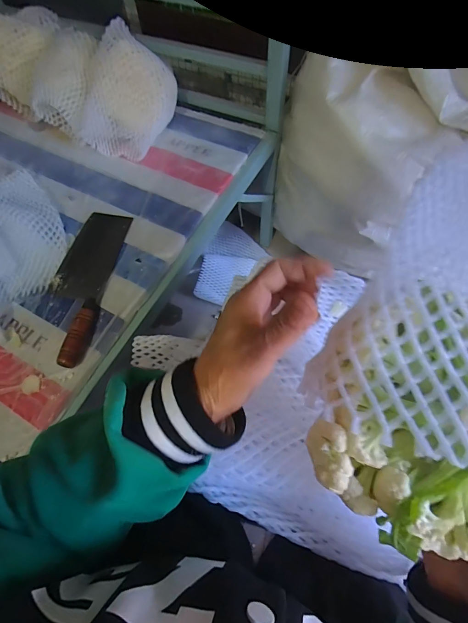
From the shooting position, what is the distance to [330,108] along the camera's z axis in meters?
0.58

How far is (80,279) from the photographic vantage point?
0.54 meters

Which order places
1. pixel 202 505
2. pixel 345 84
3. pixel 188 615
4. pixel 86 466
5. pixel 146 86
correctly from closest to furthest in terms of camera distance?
1. pixel 188 615
2. pixel 86 466
3. pixel 202 505
4. pixel 345 84
5. pixel 146 86

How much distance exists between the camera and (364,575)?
0.31m

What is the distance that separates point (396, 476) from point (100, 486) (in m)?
0.19

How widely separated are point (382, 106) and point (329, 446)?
589mm

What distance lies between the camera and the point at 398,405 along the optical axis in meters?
0.20

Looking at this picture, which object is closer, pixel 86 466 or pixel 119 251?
pixel 86 466

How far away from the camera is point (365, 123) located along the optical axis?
0.57 m

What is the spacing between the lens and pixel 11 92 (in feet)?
2.40

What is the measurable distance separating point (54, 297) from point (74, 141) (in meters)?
0.38

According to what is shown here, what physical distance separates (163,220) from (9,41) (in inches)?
20.97

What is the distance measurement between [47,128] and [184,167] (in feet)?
1.15

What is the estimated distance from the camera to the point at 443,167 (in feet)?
0.93

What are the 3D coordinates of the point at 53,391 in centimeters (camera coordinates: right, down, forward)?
(-25.3, 11.3, 47.2)

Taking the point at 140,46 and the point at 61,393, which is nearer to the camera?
the point at 61,393

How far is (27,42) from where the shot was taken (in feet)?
2.31

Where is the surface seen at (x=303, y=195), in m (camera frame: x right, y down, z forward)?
(0.162, -0.272, 0.789)

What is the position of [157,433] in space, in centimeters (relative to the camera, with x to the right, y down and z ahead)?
(-5.2, 8.2, 22.8)

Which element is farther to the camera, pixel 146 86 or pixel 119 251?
pixel 146 86

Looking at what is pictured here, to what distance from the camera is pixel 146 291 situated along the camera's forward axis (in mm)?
538

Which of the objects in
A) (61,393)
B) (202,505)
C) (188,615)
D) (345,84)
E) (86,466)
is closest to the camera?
(188,615)

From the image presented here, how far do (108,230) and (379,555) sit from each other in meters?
0.58
